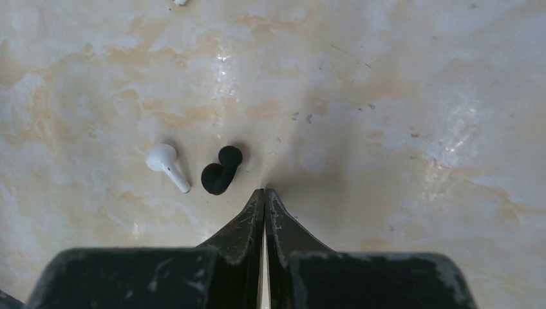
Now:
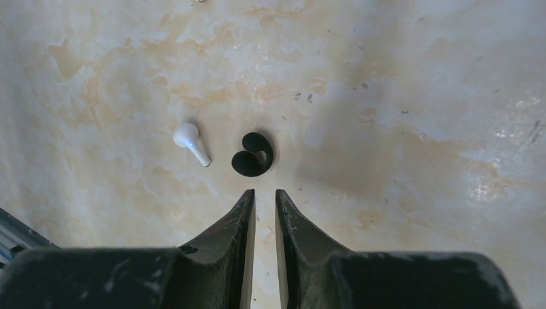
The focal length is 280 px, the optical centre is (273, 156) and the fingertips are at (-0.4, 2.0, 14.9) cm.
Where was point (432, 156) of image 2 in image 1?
[442, 182]
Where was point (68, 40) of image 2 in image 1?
[8, 42]
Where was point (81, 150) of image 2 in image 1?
[25, 173]
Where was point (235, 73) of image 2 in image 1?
[222, 88]
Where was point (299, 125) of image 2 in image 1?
[295, 148]
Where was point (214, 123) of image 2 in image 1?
[196, 143]
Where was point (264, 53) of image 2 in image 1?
[257, 67]
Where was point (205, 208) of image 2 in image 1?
[183, 237]
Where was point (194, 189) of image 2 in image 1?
[169, 217]
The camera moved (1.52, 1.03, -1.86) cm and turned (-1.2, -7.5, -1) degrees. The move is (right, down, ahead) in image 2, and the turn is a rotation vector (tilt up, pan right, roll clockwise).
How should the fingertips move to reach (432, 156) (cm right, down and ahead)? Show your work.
Match in image 1: (442, 182)
Lens distortion: small
Without the rotation = (442, 182) rotated by (1.2, 7.5, 1) degrees = (496, 182)
Parallax in x = 496 - 432 = 64 px
Pixels from centre = 496 - 273 = 223 px
Depth = (focal length * move right - pixels from centre * move ahead) / parallax = (280 * 1.52 - 223 * (-1.86)) / 64 = (425.6 - (-414.78)) / 64 = 840.38 / 64 = 13.1 cm
Right of the camera = (x - centre x) * depth / focal length = (432 - 273) * 13.1 / 280 = 7.4 cm
Down from the camera = (y - centre y) * depth / focal length = (156 - 156) * 13.1 / 280 = 0.0 cm
From the fingertips = (right, down, depth) - fingertips = (7.4, 0.0, 13.1) - (-0.4, 2.0, 14.9) = (7.8, -2.0, -1.8) cm
Between the fingers? no
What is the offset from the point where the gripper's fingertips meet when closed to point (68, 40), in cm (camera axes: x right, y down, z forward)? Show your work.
Match in image 1: (8, 42)
Lens distortion: small
Without the rotation = (8, 42) rotated by (1.2, 7.5, 1) degrees = (70, 43)
Parallax in y = 43 - 40 = 3 px, too small to triangulate
Depth by eye ~ 21.8 cm
Right of the camera ~ -16.2 cm
Down from the camera ~ -9.2 cm
From the fingertips = (right, down, depth) - fingertips = (-16.2, -9.2, 21.8) - (-0.4, 2.0, 14.9) = (-15.8, -11.2, 6.9) cm
Between the fingers? no
